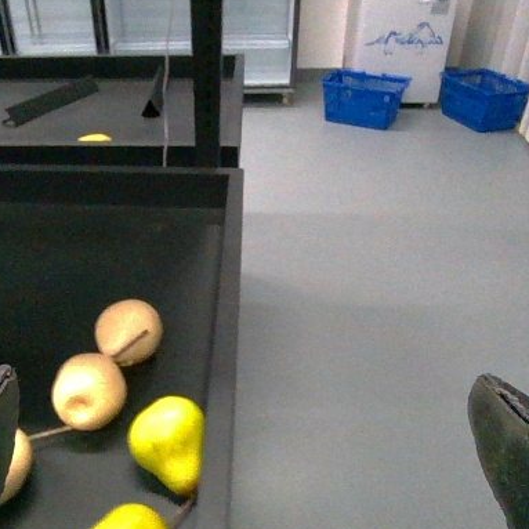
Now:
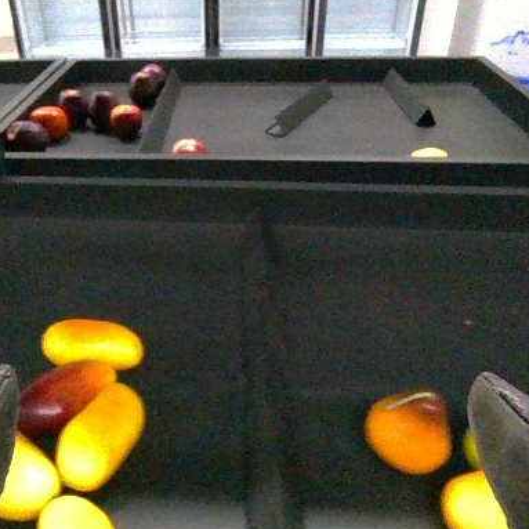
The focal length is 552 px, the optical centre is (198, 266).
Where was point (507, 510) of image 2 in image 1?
on the gripper
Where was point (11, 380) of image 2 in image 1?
on the gripper
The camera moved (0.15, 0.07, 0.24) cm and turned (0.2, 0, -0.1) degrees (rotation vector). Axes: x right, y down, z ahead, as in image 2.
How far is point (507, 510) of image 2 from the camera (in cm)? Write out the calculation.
Same point in image 1: it moves with the camera, so can't triangulate
Depth by eye ≈ 9.0 cm
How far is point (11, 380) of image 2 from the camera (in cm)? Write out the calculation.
Same point in image 1: it moves with the camera, so can't triangulate
Depth by eye ≈ 9.6 cm
